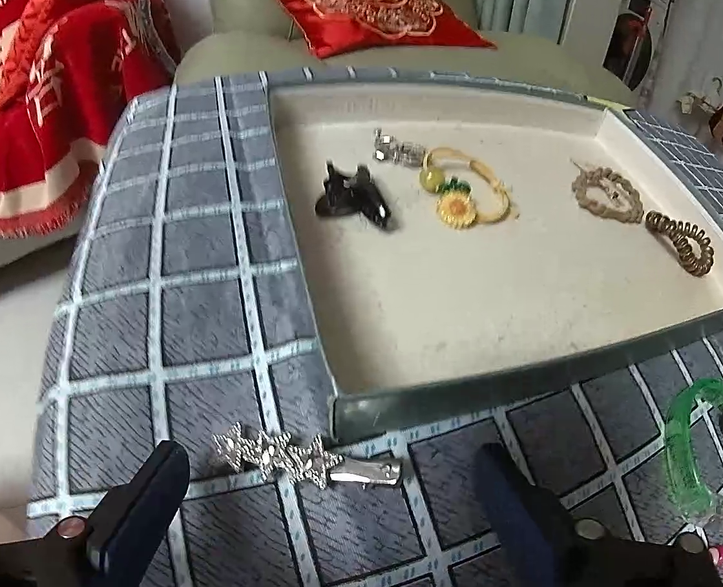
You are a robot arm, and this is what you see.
the red cushion at pixel (371, 6) depth from viewpoint: 678 mm
the tray at pixel (455, 393) distance from the silver star hair clip at pixel (300, 458): 53 mm
estimated depth of the silver star hair clip at pixel (300, 458): 118 mm
the tray at pixel (455, 393) depth (from camera): 107 mm
point (120, 334) depth value: 135 mm
range offset point (146, 106) behind point (319, 245): 98 mm
deeper object, point (110, 543) vs point (614, 407): point (614, 407)
